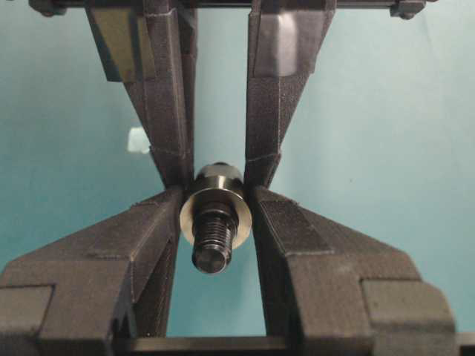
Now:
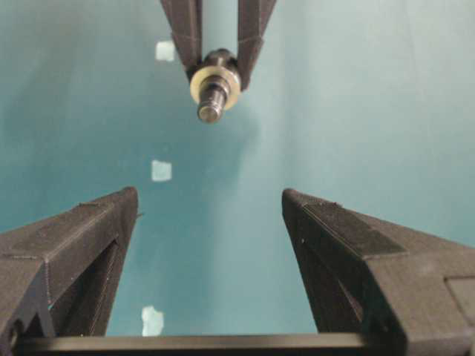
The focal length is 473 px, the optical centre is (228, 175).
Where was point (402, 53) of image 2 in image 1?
[440, 128]
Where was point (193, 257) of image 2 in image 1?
out of view
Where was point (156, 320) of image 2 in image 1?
out of view
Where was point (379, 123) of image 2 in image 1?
[418, 221]
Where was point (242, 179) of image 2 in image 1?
[244, 303]
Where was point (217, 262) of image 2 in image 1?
out of view
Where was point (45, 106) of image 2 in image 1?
out of view
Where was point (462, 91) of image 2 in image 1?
out of view
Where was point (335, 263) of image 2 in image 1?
on the gripper
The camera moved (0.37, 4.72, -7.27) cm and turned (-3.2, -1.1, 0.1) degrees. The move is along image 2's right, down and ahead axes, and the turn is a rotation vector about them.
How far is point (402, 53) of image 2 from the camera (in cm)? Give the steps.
In image 1: (440, 128)
Lens distortion: small
Without the rotation = (440, 128) rotated by (3.2, 1.1, -0.1) degrees = (452, 100)
Disparity in x = 452 - 402 = 50 px
Pixels from centre = 452 - 228 = 224 px
Depth = (focal length * move right - pixels from centre * move ahead) / disparity = (473 * 0.37 - 224 * (-7.27)) / 50 = (175.01 - (-1628.48)) / 50 = 1803.49 / 50 = 36.1 cm
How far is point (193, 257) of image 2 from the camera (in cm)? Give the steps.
In image 1: out of view, so can't triangulate
Estimated depth ~ 28.2 cm
